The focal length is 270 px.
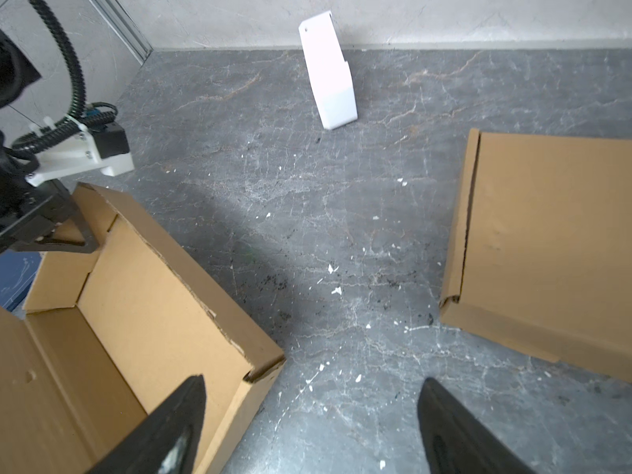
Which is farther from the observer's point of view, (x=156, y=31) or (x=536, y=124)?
(x=156, y=31)

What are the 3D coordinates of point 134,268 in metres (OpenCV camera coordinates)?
(-0.215, 0.035, 0.310)

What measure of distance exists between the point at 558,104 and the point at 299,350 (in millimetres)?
381

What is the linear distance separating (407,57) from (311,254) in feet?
1.010

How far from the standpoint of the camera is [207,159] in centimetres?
42.0

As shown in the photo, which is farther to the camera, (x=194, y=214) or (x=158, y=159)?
(x=158, y=159)

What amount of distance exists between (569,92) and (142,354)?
551 mm

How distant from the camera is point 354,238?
304 mm

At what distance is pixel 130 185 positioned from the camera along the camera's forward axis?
449 mm

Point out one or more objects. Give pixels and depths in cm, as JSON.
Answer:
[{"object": "box", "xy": [155, 307], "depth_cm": 29.3}]

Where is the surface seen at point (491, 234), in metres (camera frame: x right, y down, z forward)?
(0.142, -0.002, 0.217)

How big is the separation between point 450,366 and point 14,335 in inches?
16.73

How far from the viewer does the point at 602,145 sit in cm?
22.2

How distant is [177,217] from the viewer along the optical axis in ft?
1.282

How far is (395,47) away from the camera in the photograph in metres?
0.416

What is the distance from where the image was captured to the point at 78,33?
0.556 meters

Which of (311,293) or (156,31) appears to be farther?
(156,31)

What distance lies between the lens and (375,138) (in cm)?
34.9
